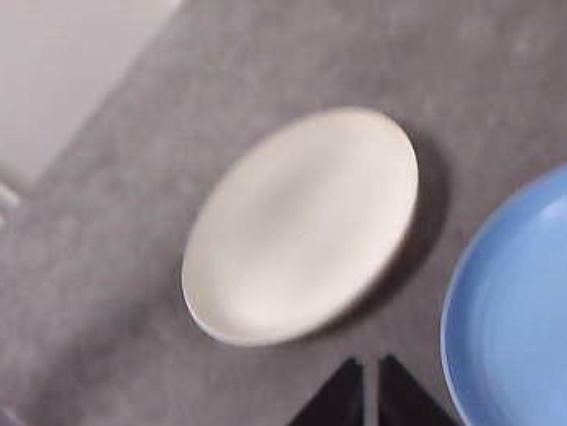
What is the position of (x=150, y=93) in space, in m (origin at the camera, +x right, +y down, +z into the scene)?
(-0.144, -0.131, 0.824)

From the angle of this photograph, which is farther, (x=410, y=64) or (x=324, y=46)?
(x=324, y=46)

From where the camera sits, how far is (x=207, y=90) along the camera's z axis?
75.9 centimetres

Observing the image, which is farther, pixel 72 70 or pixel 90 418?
pixel 72 70

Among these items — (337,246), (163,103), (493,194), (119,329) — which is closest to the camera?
(493,194)

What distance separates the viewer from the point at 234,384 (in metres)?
0.507

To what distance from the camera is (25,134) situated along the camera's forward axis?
144.2cm

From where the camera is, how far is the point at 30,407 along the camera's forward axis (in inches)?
24.47

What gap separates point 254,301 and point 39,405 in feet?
0.704

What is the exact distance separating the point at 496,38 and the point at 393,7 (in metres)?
0.132

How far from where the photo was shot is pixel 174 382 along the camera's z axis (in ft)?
1.779

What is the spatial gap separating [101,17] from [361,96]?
3.263ft

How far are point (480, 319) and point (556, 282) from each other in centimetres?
4.7

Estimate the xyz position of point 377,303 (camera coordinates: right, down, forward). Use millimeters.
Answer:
(61, 59, 472)

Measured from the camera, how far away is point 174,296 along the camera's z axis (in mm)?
601

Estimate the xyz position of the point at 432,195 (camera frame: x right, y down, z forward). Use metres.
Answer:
(0.103, -0.012, 0.498)

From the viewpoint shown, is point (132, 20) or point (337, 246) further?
point (132, 20)

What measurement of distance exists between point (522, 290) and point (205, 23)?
56.3 cm

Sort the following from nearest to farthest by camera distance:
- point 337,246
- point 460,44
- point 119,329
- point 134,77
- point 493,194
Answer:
point 493,194 < point 337,246 < point 460,44 < point 119,329 < point 134,77

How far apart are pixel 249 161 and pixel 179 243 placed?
0.325 feet

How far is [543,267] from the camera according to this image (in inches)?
15.91

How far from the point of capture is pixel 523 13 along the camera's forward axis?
549 millimetres

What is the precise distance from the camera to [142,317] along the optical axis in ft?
1.995
